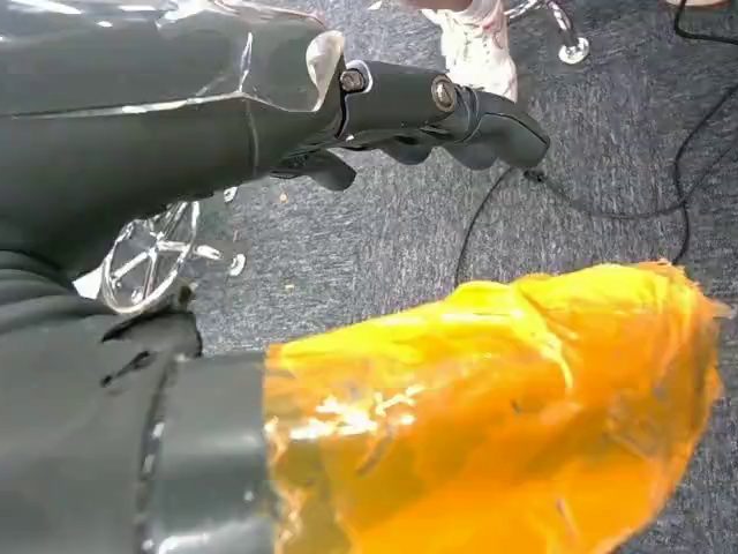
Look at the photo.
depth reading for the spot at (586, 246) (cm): 62.0
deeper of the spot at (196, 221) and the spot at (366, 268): spot at (196, 221)
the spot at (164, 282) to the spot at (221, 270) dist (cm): 12.0
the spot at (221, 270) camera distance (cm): 98.9
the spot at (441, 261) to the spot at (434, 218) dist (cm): 7.6
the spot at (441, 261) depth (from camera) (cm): 73.7
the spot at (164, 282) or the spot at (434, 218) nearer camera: spot at (434, 218)
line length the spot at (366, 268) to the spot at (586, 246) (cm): 33.9
